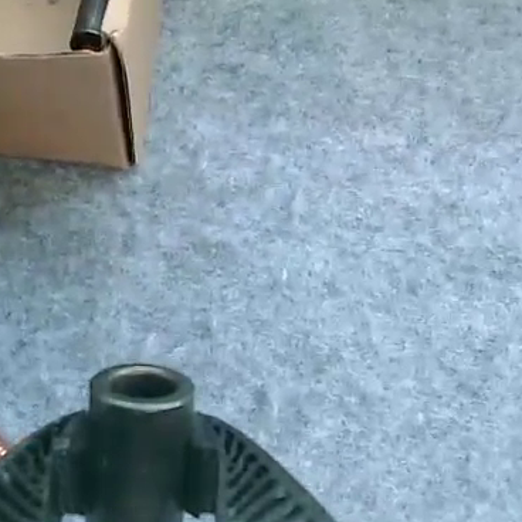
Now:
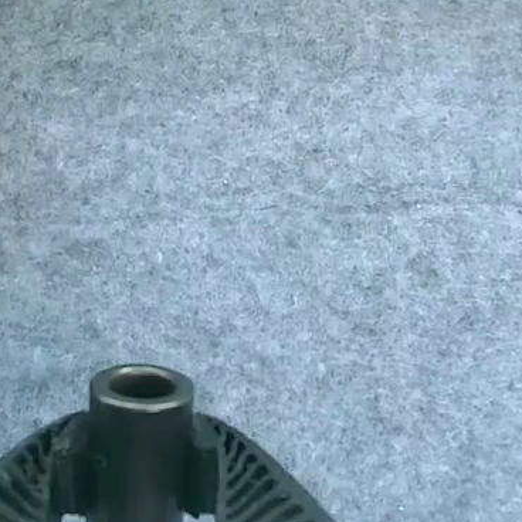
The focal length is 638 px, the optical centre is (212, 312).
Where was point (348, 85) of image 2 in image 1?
[496, 151]
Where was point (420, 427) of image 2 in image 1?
[504, 498]
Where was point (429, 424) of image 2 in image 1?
[513, 497]
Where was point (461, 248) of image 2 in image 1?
out of view
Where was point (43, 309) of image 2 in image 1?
[161, 298]
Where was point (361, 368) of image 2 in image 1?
[457, 426]
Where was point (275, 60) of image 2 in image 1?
[430, 110]
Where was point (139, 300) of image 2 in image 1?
[255, 311]
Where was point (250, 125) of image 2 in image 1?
[393, 167]
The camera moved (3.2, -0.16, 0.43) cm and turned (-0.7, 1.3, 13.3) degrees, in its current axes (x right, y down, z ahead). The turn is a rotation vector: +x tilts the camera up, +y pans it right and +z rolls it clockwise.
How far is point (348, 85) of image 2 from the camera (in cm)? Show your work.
In image 1: (496, 151)
Lens distortion: small
With the camera's turn undone = (496, 151) rotated by (0.7, -1.3, -13.3) degrees = (435, 85)
Parallax in x = 435 - 348 = 87 px
Pixels from centre = 435 - 212 = 223 px
Depth = (focal length × move right - pixels from centre × move ahead) / parallax = (638 × 3.2 - 223 × 0.43) / 87 = (2041.6 - 95.89) / 87 = 1945.71 / 87 = 22.4 cm
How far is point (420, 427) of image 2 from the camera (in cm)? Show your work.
In image 1: (504, 498)
Lens distortion: small
With the camera's turn undone = (504, 498) rotated by (0.7, -1.3, -13.3) degrees = (519, 418)
Parallax in x = 519 - 420 = 99 px
Pixels from centre = 519 - 212 = 307 px
Depth = (focal length × move right - pixels from centre × move ahead) / parallax = (638 × 3.2 - 307 × 0.43) / 99 = (2041.6 - 132.01) / 99 = 1909.59 / 99 = 19.3 cm
